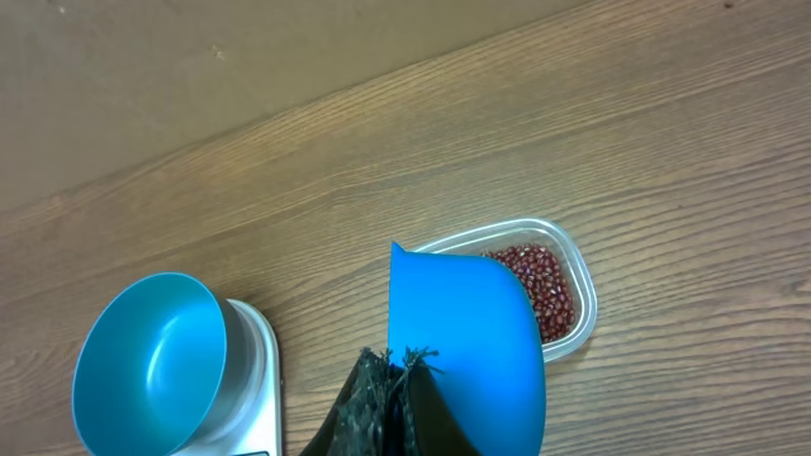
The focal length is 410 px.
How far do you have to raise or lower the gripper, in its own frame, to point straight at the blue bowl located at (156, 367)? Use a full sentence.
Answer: The up/down offset of the blue bowl located at (156, 367) from the tool axis, in the gripper's own frame, is 24.7 cm down.
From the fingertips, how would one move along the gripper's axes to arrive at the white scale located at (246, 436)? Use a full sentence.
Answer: To bring the fingertips to the white scale, the gripper must move 15.3 cm to the left, 28.1 cm down and 20.4 cm forward.
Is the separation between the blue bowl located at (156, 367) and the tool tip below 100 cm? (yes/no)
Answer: Yes.
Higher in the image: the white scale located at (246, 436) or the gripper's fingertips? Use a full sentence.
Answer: The gripper's fingertips are higher in the image.
